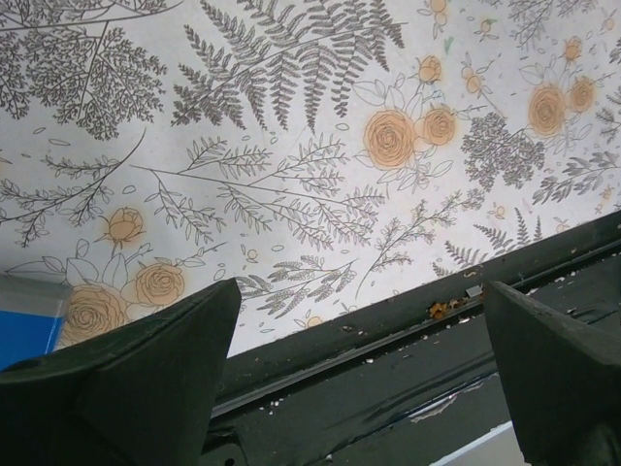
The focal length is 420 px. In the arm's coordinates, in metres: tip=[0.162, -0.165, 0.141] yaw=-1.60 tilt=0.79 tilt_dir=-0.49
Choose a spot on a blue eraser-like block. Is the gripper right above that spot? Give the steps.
Blue eraser-like block: pixel (8, 308)
Where the gripper would land: (276, 231)
Error right in the image ≈ -0.137 m
Error up in the image ≈ -0.025 m
Image right, in the arm's axes = (cos(yaw), sin(yaw)) = (cos(-1.60), sin(-1.60)) = (-0.029, -1.000)
Image up, in the arm's axes = (-sin(yaw), cos(yaw)) = (1.000, -0.029)
Move = error right × image right + error up × image up = -0.137 × (-0.029, -1.000) + (-0.025) × (1.000, -0.029) = (-0.021, 0.138) m
Target = tip + move = (0.162, -0.165) + (-0.021, 0.138) = (0.141, -0.027) m
Length of the move = √((-0.021)² + 0.138²) = 0.140 m
Lined up (within 0.02 m)? 0.140 ≥ 0.02, so no
